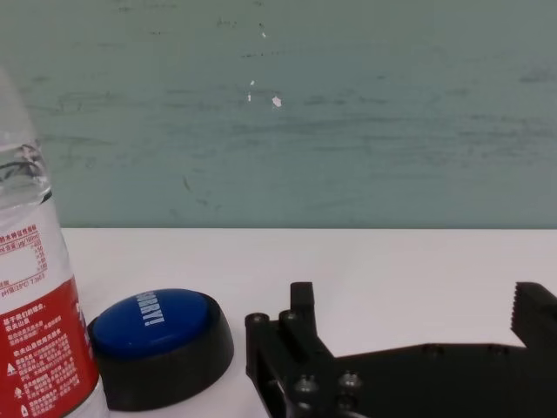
Guess how far the spot at column 35, row 17 is from the lens. Roughly is fine. Say it as you would aloud. -> fifty-two centimetres
Guess how far the spot at column 362, row 234 is from the lens. Roughly is fine. Say it as you would aloud. -> forty-eight centimetres
Guess how far the spot at column 80, row 284 is from the lens. Roughly is fine. Say it as you would aloud. -> forty-five centimetres
Guess how far the spot at column 98, row 365 is from the lens. Roughly is fine. Say it as you would aloud. -> twenty-eight centimetres
Guess how far the spot at column 111, row 78 is from the lens. Roughly is fine. Say it as you would aloud. -> fifty-two centimetres
Guess how far the spot at column 195, row 265 is from the lens. Roughly is fine. Say it as you would aloud. -> forty-six centimetres
I'm checking: the spot at column 138, row 165 further than 110 centimetres from the camera? Answer yes or no. -> no
